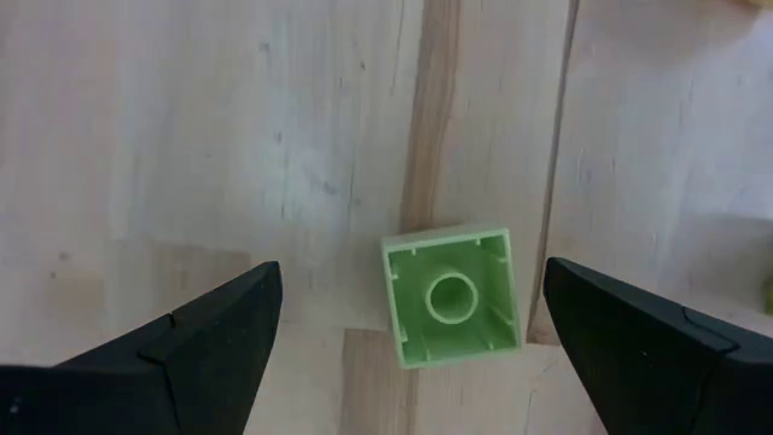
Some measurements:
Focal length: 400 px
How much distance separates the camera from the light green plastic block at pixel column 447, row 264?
0.102 m
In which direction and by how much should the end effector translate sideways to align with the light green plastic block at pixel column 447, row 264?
Right by 0.006 m
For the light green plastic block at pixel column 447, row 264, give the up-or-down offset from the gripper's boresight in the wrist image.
Up by 0.008 m
